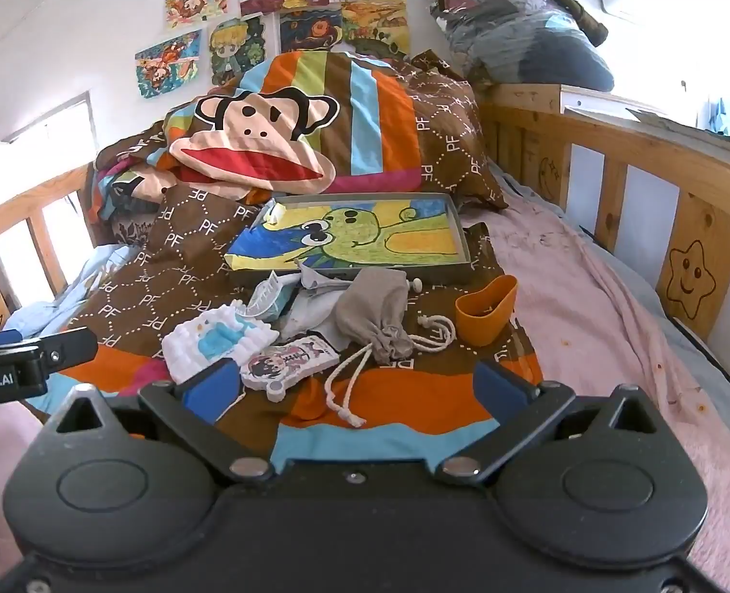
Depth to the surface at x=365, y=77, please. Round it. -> 29 in
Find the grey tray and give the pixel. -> x=464, y=260
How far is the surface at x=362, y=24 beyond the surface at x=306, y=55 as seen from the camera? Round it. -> 15 in
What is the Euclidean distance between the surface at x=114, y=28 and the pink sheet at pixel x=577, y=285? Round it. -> 90 in
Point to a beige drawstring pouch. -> x=374, y=314
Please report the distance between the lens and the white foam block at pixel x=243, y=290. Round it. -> Not in the image
